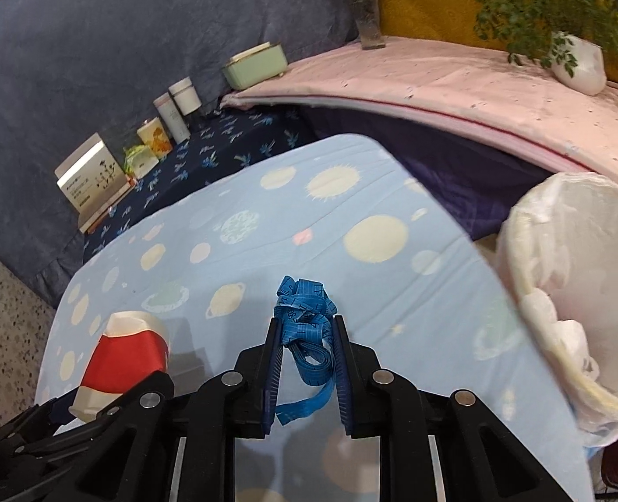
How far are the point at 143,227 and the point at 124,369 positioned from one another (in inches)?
13.27

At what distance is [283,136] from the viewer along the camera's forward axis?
712 millimetres

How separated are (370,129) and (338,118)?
10.0cm

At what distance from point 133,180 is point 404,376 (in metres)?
0.890

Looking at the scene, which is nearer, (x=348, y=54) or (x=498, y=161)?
(x=498, y=161)

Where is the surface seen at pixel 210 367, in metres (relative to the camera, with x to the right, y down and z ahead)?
(-0.080, 0.094, 0.196)

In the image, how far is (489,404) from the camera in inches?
4.62

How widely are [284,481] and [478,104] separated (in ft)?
1.459

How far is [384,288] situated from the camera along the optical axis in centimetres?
19.8

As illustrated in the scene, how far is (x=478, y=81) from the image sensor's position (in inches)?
14.06

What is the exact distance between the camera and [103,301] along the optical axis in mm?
312

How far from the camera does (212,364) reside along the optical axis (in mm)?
198

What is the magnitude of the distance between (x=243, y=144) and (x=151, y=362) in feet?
2.039

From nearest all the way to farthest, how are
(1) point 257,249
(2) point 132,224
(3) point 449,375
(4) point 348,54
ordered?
(3) point 449,375 < (1) point 257,249 < (2) point 132,224 < (4) point 348,54

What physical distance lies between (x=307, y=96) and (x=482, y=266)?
0.498 metres

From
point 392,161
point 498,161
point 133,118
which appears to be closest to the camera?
point 392,161

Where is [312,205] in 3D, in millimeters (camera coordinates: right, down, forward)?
(3, -49, 291)

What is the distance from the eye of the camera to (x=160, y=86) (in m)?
0.700

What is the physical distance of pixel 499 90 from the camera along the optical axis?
0.315 m

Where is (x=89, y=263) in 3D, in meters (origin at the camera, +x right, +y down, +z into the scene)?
(-0.461, 0.021, 0.432)

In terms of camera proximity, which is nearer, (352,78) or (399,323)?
(399,323)

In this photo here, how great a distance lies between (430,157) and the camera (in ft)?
1.785

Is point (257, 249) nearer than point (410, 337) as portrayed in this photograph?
No
